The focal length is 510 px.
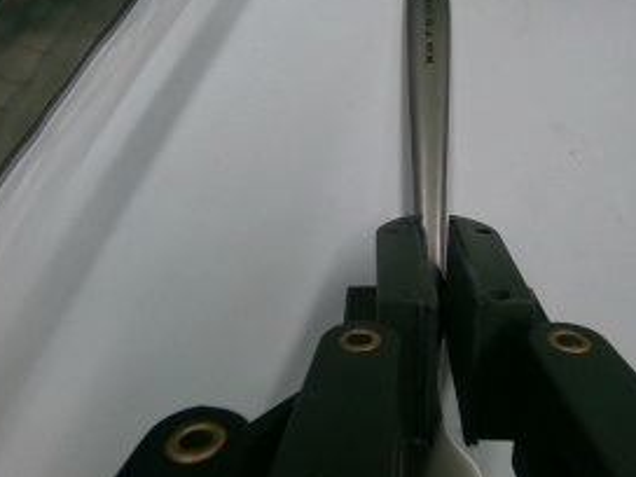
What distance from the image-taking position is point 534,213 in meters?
0.121

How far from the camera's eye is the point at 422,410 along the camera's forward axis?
0.083 m

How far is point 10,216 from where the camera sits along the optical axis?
130mm

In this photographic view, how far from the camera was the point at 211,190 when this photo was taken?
13.1cm

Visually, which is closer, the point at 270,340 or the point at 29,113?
the point at 270,340

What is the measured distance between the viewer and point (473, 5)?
0.157 meters

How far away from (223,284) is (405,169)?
0.174ft

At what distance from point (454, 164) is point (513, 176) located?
0.051 feet

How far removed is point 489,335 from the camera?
2.83 inches

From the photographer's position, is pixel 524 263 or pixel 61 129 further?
pixel 61 129

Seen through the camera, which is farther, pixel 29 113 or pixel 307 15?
pixel 307 15

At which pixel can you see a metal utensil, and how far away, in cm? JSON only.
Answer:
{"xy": [429, 97], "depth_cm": 13.8}

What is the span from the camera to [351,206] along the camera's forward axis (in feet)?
0.413

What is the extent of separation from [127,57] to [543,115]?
0.393 feet

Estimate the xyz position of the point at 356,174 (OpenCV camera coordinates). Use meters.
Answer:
(0.010, -0.017, 0.130)

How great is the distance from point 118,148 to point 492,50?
0.109 metres

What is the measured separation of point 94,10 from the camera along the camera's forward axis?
5.64 inches

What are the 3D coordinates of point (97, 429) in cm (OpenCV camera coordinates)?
(-4.3, 3.8, 10.7)
